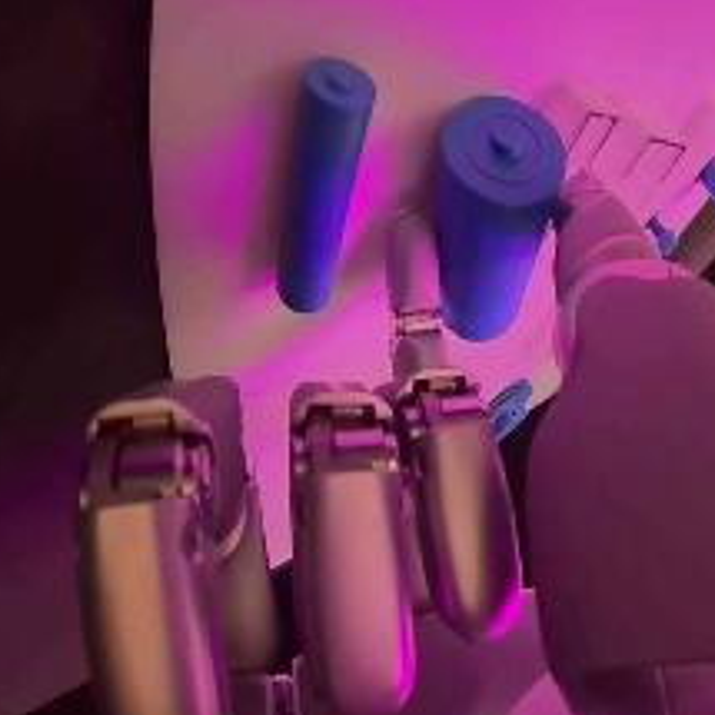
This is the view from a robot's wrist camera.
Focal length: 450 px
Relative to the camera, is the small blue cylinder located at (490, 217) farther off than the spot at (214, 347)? no
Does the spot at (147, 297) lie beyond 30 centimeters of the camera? no
